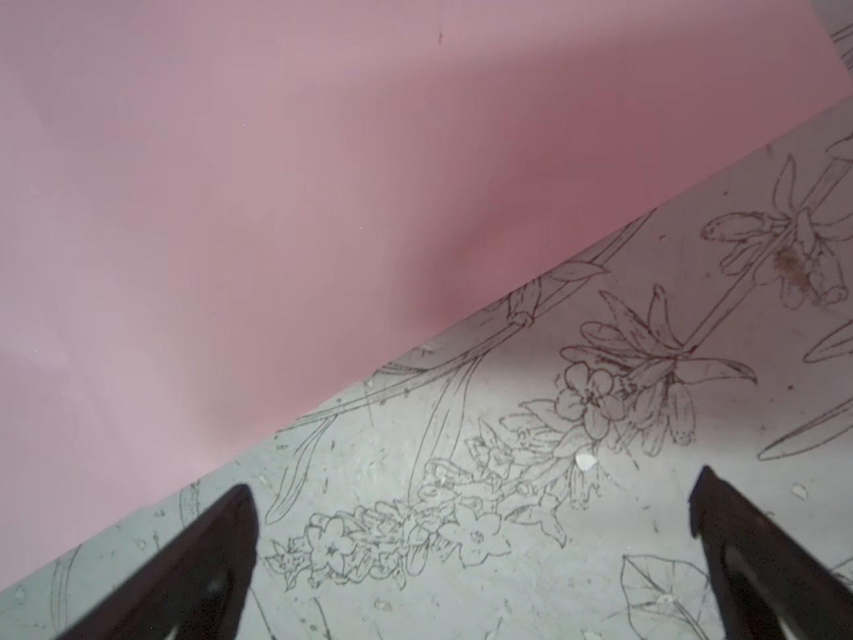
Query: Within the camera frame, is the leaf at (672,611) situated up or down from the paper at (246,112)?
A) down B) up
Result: A
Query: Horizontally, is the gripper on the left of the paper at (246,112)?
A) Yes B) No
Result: B
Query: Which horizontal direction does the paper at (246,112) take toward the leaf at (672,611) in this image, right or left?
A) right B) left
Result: A
